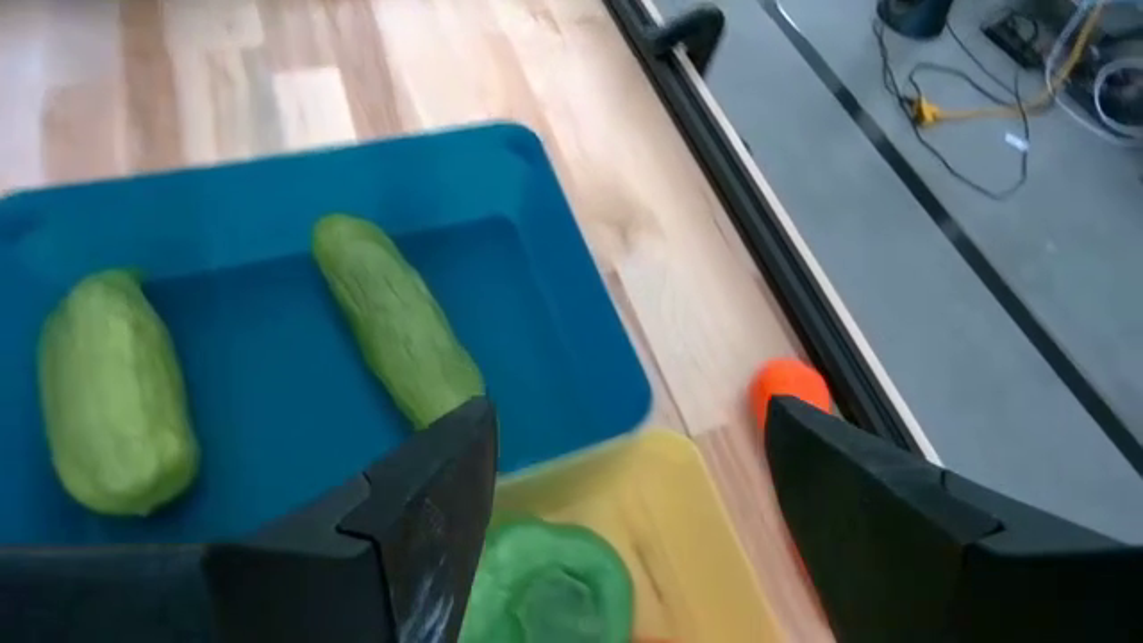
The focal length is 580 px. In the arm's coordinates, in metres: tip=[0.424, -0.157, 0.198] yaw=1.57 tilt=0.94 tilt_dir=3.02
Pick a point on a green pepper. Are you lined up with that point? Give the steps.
Green pepper: pixel (554, 590)
Spot straight below the gripper: (549, 552)
Gap right in the image ≈ 0.002 m
Gap up in the image ≈ -0.013 m
Image right, in the arm's axes = (cos(yaw), sin(yaw)) = (cos(1.57), sin(1.57)) = (0.001, 1.000)
Image up, in the arm's axes = (-sin(yaw), cos(yaw)) = (-1.000, 0.001)
Move = gap right · image right + gap up · image up = 0.002 · (0.001, 1.000) + (-0.013) · (-1.000, 0.001) = (0.013, 0.002) m
Goal = tip + move = (0.424, -0.157) + (0.013, 0.002) = (0.437, -0.155) m
Length of the move = √(0.013² + 0.002²) = 0.013 m
Lined up (within 0.02 m)? 0.013 < 0.02, so yes
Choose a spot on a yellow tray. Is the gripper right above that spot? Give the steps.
Yellow tray: pixel (629, 488)
Spot straight below the gripper: (549, 552)
Gap right in the image ≈ 0.050 m
Gap up in the image ≈ 0.047 m
Image right, in the arm's axes = (cos(yaw), sin(yaw)) = (cos(1.57), sin(1.57)) = (0.001, 1.000)
Image up, in the arm's axes = (-sin(yaw), cos(yaw)) = (-1.000, 0.001)
Move = gap right · image right + gap up · image up = 0.050 · (0.001, 1.000) + 0.047 · (-1.000, 0.001) = (-0.047, 0.050) m
Goal = tip + move = (0.424, -0.157) + (-0.047, 0.050) = (0.377, -0.107) m
Length of the move = √((-0.047)² + 0.050²) = 0.069 m
Lined up (within 0.02 m)? 0.069 ≥ 0.02, so no
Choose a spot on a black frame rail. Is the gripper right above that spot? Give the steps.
Black frame rail: pixel (692, 29)
Spot straight below the gripper: (549, 552)
Gap right in the image ≈ 0.108 m
Gap up in the image ≈ 0.403 m
Image right, in the arm's axes = (cos(yaw), sin(yaw)) = (cos(1.57), sin(1.57)) = (0.001, 1.000)
Image up, in the arm's axes = (-sin(yaw), cos(yaw)) = (-1.000, 0.001)
Move = gap right · image right + gap up · image up = 0.108 · (0.001, 1.000) + 0.403 · (-1.000, 0.001) = (-0.403, 0.108) m
Goal = tip + move = (0.424, -0.157) + (-0.403, 0.108) = (0.021, -0.049) m
Length of the move = √((-0.403)² + 0.108²) = 0.417 m
Lined up (within 0.02 m)? 0.417 ≥ 0.02, so no
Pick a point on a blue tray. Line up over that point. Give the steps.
Blue tray: pixel (299, 420)
Spot straight below the gripper: (549, 552)
Gap right in the image ≈ -0.120 m
Gap up in the image ≈ 0.073 m
Image right, in the arm's axes = (cos(yaw), sin(yaw)) = (cos(1.57), sin(1.57)) = (0.001, 1.000)
Image up, in the arm's axes = (-sin(yaw), cos(yaw)) = (-1.000, 0.001)
Move = gap right · image right + gap up · image up = -0.120 · (0.001, 1.000) + 0.073 · (-1.000, 0.001) = (-0.073, -0.120) m
Goal = tip + move = (0.424, -0.157) + (-0.073, -0.120) = (0.351, -0.277) m
Length of the move = √((-0.073)² + (-0.120)²) = 0.140 m
Lined up before moving (within 0.02 m)? 0.140 ≥ 0.02, so no
